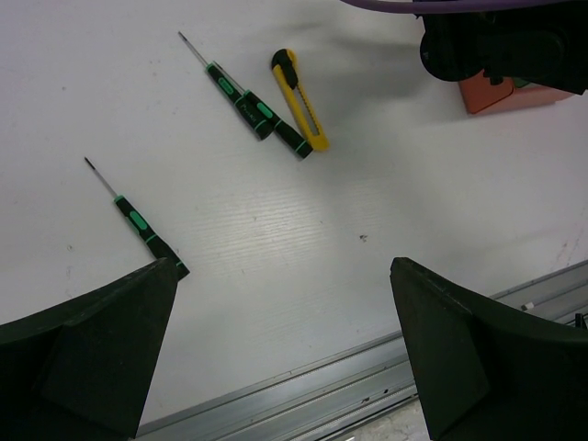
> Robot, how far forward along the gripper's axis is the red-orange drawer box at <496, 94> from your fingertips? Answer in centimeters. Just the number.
33.3
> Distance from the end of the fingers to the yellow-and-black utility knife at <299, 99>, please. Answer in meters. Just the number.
0.313
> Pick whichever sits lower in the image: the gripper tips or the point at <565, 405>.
the point at <565, 405>
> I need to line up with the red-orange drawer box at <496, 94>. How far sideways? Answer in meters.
right: 0.260
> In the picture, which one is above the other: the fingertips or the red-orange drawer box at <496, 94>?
the red-orange drawer box at <496, 94>
